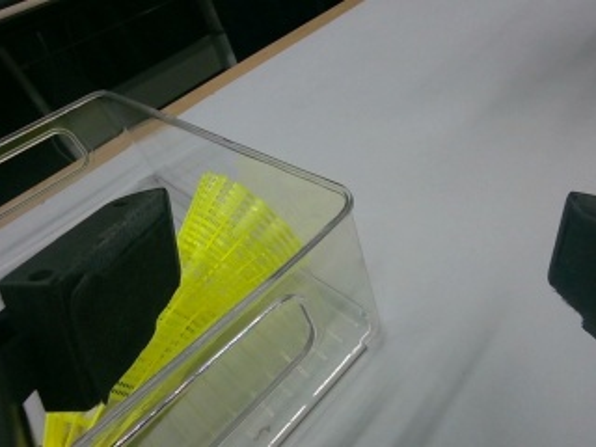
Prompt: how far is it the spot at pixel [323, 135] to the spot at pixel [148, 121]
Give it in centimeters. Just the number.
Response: 13.1

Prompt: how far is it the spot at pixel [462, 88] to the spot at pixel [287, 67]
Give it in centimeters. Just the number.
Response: 21.9

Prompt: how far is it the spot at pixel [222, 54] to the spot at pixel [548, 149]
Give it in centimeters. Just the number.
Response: 180.2

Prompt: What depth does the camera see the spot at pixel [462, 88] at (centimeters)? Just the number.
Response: 31.7

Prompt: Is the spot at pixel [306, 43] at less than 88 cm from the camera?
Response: Yes.

